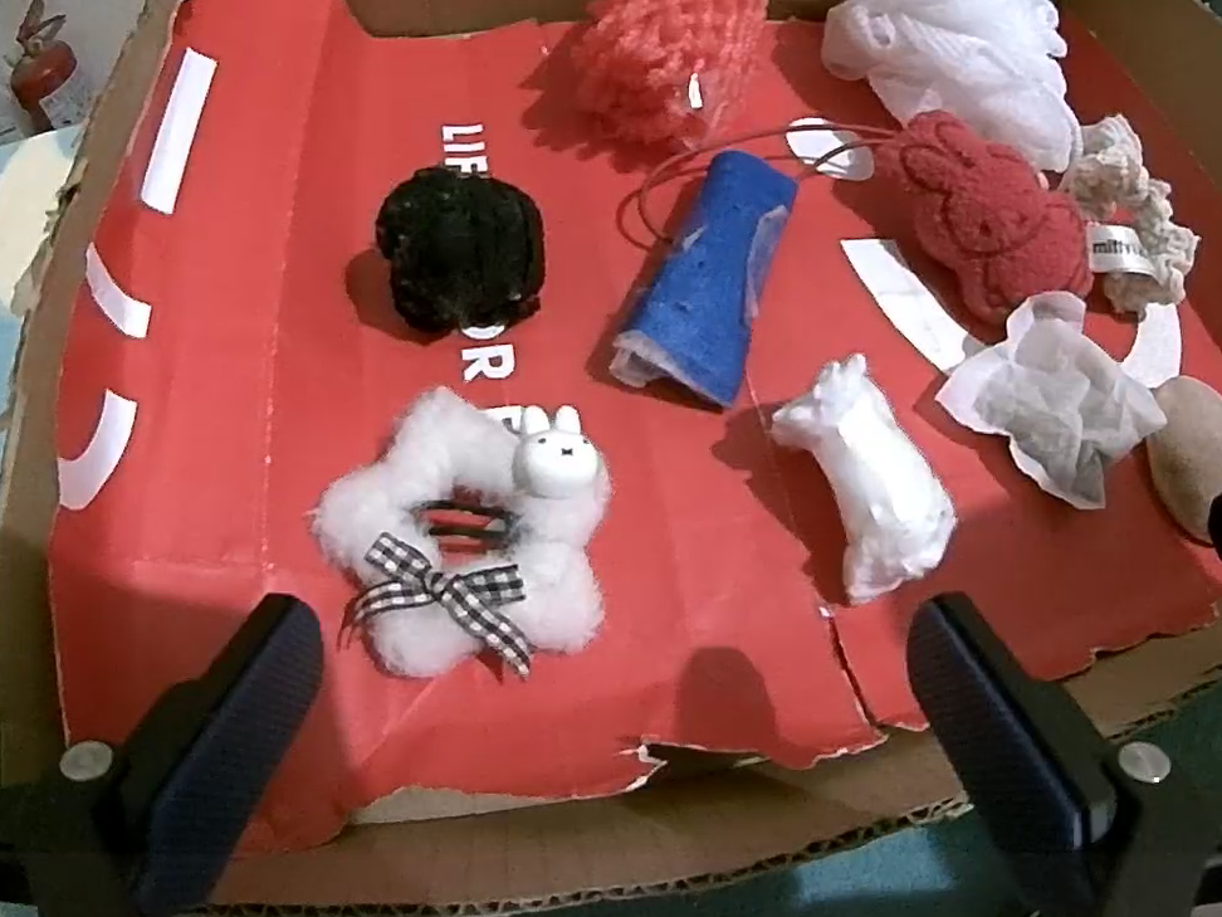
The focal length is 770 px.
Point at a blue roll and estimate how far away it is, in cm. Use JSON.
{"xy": [709, 282], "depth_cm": 17.8}
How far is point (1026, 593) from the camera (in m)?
0.16
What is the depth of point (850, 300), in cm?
20.1
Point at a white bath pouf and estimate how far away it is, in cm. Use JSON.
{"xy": [958, 37], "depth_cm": 20.2}
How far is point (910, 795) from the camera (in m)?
0.11
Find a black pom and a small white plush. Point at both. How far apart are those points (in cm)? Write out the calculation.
Black pom: pixel (462, 250), depth ≈ 16.5 cm
Small white plush: pixel (870, 478), depth ≈ 14.9 cm
Gap in the image plane ≈ 9.8 cm
Depth gap = 16.5 − 14.9 = 1.6 cm
Straight-line distance = √(gap in the image plane² + depth gap²) = √(9.8² + 1.6²) = 9.9 cm
